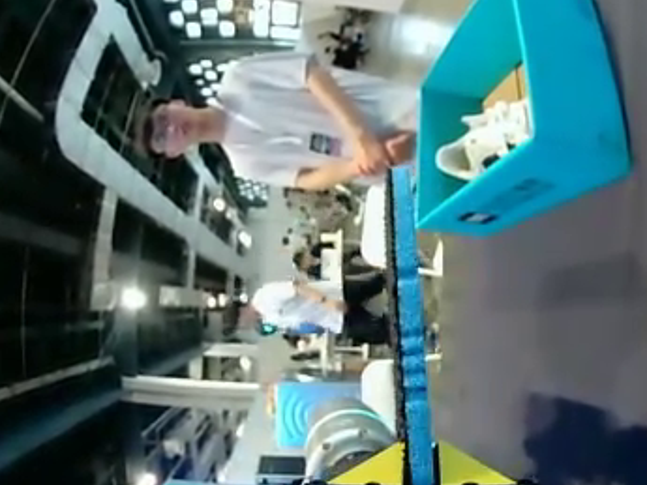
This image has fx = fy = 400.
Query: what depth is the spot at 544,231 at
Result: 0.50 m
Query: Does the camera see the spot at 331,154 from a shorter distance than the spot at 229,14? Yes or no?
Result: yes
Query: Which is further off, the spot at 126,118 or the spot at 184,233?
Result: the spot at 184,233
